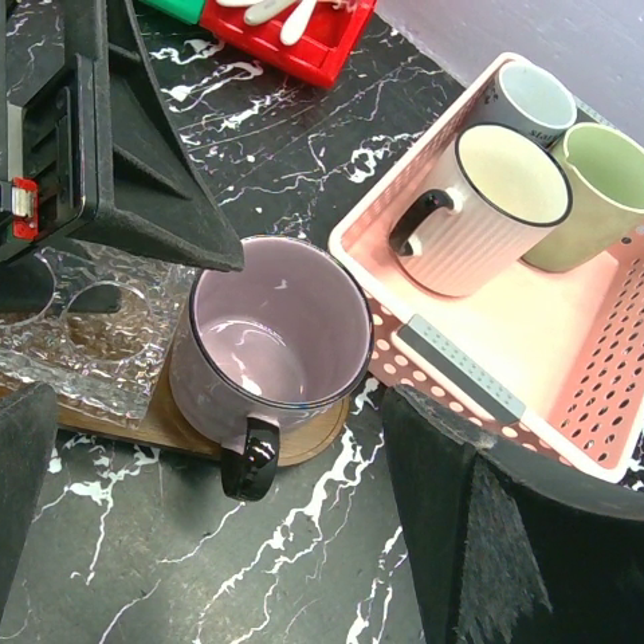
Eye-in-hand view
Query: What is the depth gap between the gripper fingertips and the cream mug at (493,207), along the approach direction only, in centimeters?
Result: About 20.0 cm.
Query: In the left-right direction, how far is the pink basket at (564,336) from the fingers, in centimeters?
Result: Right 26.2 cm.
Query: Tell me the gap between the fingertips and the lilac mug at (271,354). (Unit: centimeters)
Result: About 19.7 cm.
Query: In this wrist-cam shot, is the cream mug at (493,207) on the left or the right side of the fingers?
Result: Right.
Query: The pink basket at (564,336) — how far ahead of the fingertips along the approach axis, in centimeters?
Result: About 20.4 cm.
